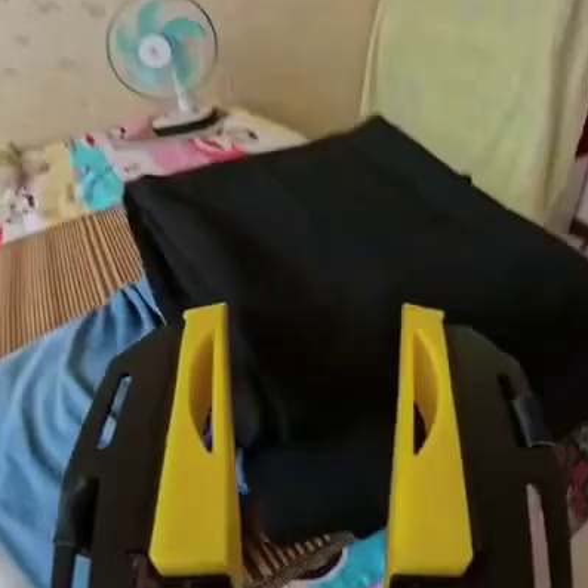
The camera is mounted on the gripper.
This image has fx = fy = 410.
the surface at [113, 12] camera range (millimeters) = 1147
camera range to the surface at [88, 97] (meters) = 1.254
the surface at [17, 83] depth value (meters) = 1.120
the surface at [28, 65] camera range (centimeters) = 110.9
